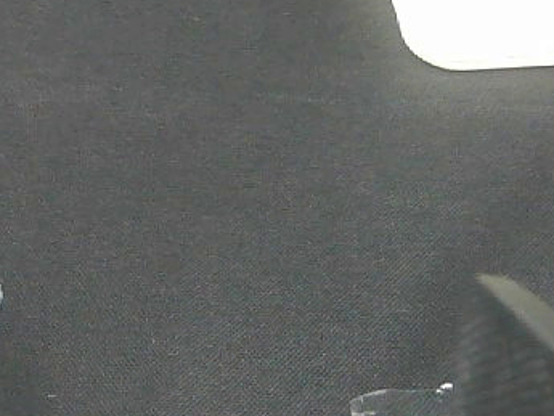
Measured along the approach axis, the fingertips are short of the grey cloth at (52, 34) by 39.4 centimeters.
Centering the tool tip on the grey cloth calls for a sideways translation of 9.7 centimeters left.
